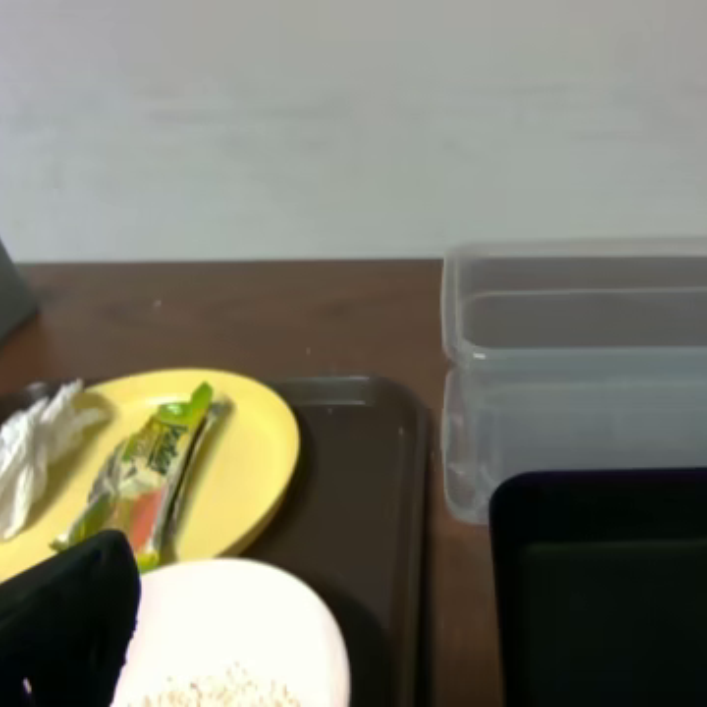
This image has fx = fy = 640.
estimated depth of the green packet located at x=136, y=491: 34.8 centimetres
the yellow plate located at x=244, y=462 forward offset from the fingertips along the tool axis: 23.7 centimetres
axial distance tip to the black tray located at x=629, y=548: 17.5 centimetres
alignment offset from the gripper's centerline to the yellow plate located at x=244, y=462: Left: 11.4 centimetres, then down: 14.1 centimetres
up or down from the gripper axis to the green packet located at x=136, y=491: Down
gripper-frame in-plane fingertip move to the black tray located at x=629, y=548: Right: 9.4 centimetres, then down: 14.9 centimetres
